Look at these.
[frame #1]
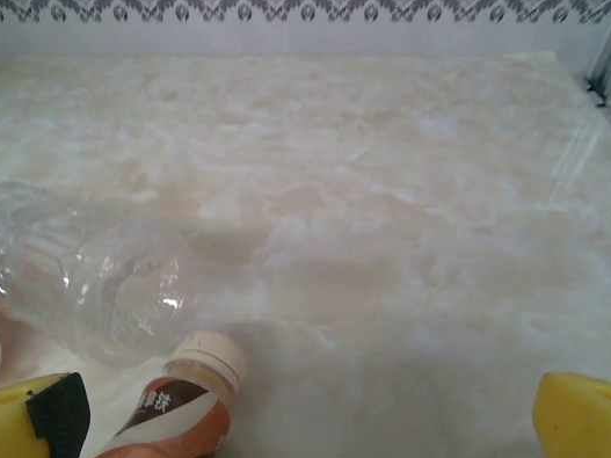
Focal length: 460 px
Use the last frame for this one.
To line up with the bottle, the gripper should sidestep left.
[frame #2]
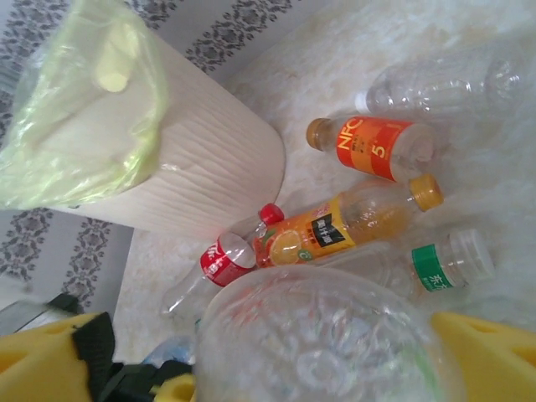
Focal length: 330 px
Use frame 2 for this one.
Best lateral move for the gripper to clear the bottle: left.
